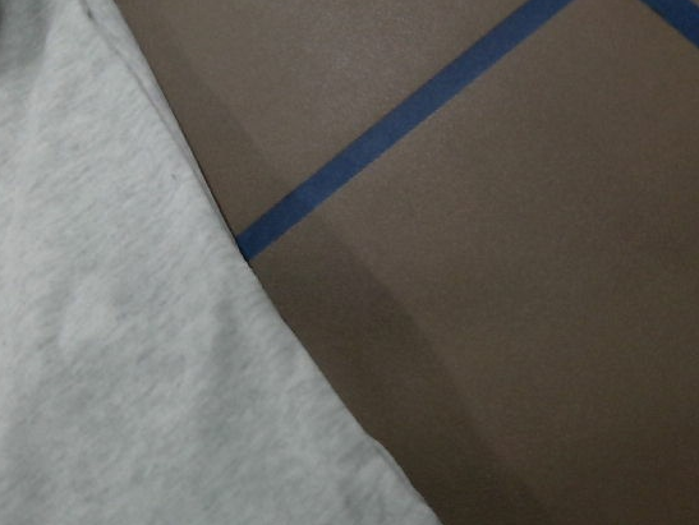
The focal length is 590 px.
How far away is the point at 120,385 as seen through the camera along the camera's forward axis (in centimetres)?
19.0

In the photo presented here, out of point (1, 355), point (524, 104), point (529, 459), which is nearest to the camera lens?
point (529, 459)

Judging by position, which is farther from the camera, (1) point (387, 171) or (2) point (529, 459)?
(1) point (387, 171)

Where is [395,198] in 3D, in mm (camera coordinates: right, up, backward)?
(15, 20, -188)

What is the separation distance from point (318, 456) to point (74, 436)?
0.266 feet

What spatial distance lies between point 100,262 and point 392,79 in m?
0.12

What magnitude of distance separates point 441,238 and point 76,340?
0.12 metres

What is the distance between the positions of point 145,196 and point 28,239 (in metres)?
0.05

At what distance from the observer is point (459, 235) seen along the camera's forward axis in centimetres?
17.9

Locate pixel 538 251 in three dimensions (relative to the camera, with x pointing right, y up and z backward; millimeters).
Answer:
(56, 3, -171)

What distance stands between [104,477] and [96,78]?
0.14 metres

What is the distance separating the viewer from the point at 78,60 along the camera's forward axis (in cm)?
23.2

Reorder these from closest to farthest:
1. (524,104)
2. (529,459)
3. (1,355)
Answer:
(529,459), (524,104), (1,355)

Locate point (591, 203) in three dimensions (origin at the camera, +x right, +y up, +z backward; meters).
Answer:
(0.071, 0.017, -0.170)

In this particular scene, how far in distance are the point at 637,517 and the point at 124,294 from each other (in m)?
0.16

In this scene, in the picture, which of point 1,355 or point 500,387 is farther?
point 1,355

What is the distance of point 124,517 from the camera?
7.10 inches

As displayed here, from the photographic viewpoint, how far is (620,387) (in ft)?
0.51

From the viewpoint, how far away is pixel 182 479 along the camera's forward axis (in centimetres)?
17.8

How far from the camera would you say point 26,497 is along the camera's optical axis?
19.0 cm

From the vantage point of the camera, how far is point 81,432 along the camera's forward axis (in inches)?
7.49

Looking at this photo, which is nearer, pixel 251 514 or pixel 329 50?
pixel 251 514

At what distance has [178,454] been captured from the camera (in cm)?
18.0
